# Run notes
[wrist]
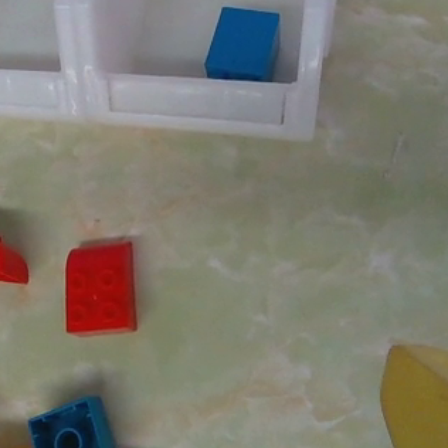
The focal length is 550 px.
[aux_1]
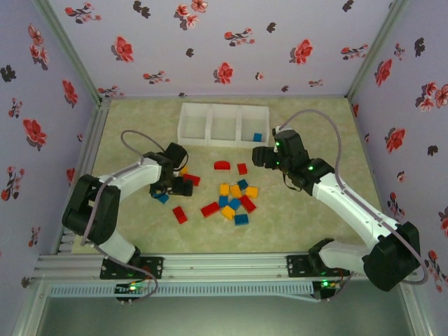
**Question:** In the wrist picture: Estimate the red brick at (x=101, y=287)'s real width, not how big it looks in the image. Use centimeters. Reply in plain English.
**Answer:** That'd be about 3.5 cm.

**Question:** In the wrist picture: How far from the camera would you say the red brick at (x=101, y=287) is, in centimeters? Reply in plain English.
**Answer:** It's roughly 27.4 cm from the lens.

